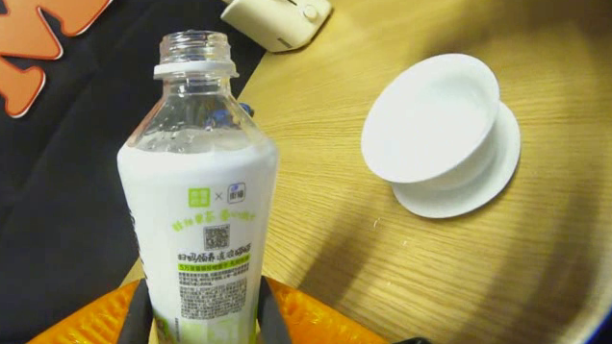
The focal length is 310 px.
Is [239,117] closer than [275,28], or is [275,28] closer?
[239,117]

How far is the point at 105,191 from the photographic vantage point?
19.50 inches

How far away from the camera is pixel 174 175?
80 millimetres

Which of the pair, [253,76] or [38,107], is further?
[253,76]

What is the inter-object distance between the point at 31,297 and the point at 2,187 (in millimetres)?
301

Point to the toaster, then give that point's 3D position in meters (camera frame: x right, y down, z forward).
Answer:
(276, 6), at (-0.026, -0.301, 0.432)

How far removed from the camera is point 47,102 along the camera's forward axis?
0.39m

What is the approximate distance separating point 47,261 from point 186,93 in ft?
2.08

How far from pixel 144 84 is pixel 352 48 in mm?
394

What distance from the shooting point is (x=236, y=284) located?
0.10 meters

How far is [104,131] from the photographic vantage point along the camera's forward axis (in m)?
0.47

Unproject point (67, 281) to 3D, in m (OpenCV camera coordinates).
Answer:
(-0.475, 0.285, 0.469)

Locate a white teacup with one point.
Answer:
[430,119]

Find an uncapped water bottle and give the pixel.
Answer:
(199,186)

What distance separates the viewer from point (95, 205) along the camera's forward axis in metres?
0.49

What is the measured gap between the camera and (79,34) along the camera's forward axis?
397 mm

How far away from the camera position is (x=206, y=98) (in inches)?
3.71

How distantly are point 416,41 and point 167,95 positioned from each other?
263 mm

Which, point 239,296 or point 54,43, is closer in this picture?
point 239,296

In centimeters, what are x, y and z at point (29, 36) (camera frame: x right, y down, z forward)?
(-47.5, -28.9, 33.2)
